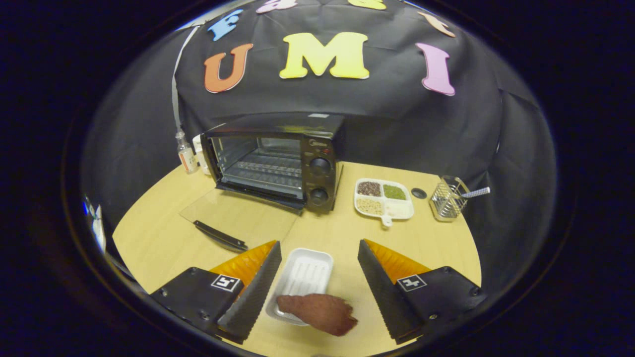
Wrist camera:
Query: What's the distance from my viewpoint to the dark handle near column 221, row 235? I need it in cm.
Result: Roughly 24.8 centimetres from the viewpoint.
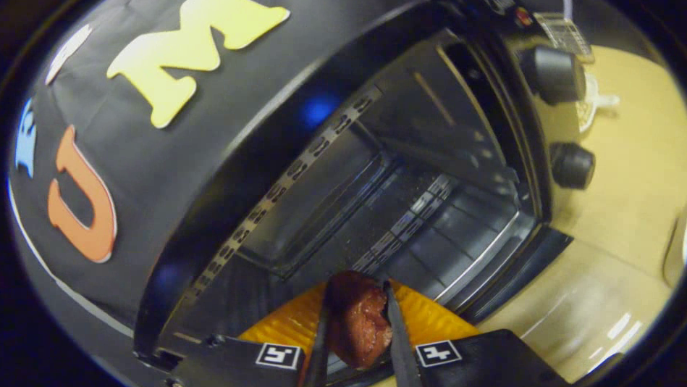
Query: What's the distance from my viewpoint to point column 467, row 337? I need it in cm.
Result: Roughly 6.1 centimetres from the viewpoint.
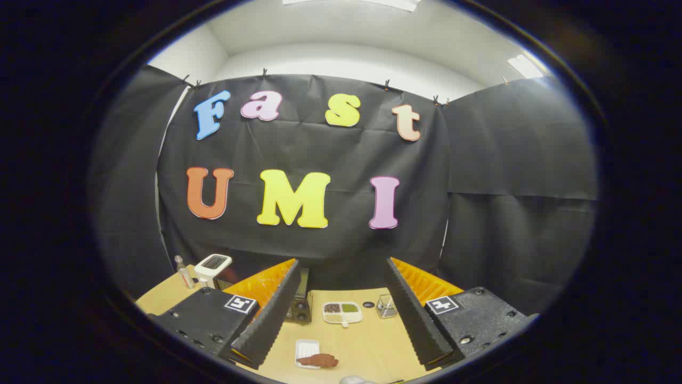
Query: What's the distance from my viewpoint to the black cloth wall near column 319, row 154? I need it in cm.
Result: Roughly 84.0 centimetres from the viewpoint.
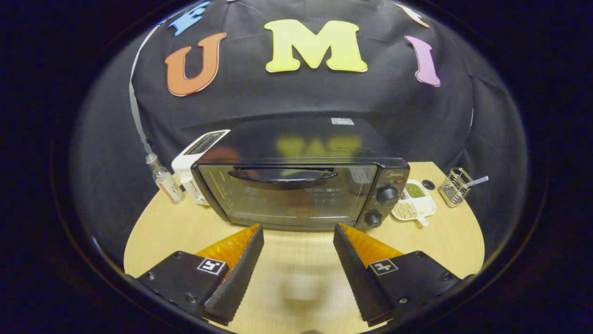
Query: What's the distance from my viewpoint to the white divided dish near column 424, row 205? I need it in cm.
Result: Roughly 29.1 centimetres from the viewpoint.
